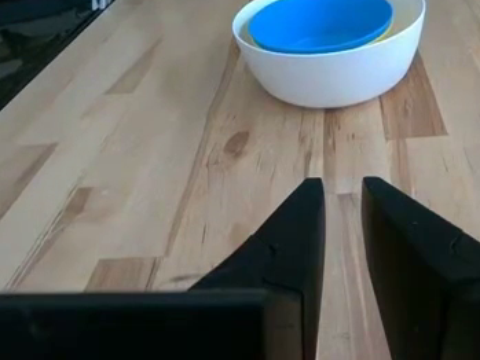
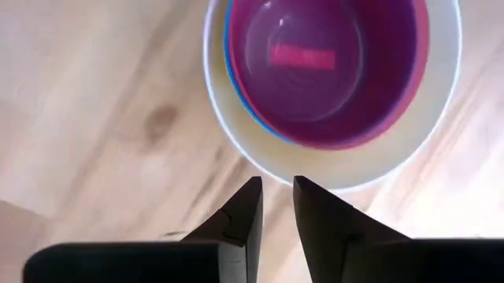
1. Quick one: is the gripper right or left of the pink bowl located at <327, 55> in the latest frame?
left
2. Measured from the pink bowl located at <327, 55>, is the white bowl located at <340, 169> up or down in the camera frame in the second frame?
down
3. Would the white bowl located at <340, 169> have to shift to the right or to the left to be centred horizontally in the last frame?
left
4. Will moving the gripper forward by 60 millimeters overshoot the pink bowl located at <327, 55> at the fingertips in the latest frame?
No.
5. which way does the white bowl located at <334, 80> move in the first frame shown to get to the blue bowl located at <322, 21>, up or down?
up
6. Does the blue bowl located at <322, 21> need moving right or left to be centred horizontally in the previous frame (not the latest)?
left
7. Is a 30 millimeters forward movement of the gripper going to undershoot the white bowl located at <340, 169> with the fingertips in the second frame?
Yes.
